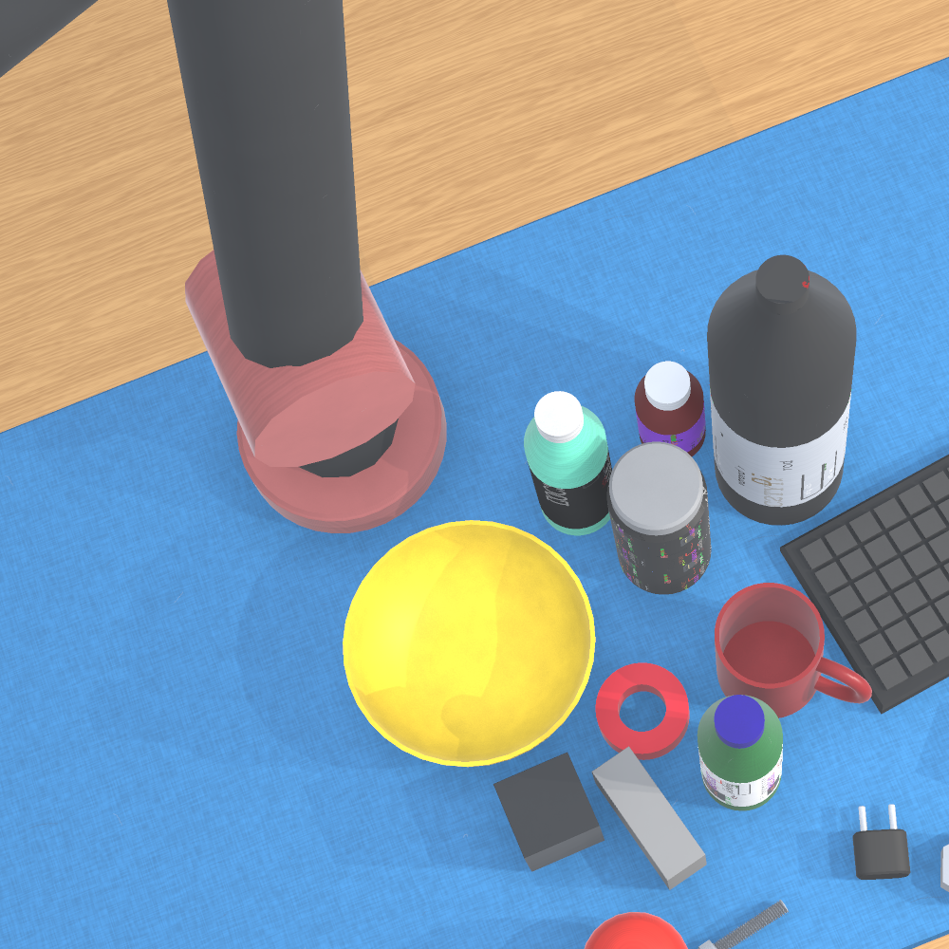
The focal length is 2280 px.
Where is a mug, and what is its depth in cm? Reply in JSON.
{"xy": [778, 651], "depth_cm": 152.0}
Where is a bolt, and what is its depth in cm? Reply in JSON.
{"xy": [748, 927], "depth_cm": 145.4}
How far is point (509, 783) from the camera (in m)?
1.463
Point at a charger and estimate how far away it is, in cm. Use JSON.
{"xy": [881, 849], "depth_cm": 145.1}
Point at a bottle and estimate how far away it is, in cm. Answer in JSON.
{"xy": [780, 390], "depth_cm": 132.9}
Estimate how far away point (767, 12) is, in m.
2.740
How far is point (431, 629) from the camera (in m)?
1.552
